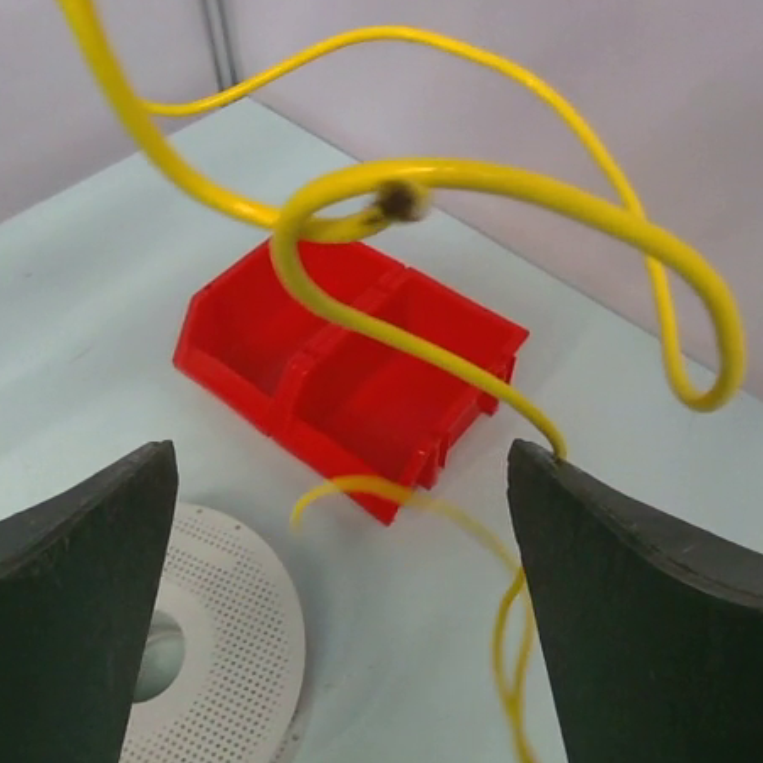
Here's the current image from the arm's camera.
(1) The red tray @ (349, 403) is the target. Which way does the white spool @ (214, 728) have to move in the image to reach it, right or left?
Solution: right
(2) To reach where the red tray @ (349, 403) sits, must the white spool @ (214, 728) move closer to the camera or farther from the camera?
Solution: farther
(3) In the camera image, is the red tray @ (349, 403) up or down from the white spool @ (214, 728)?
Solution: up
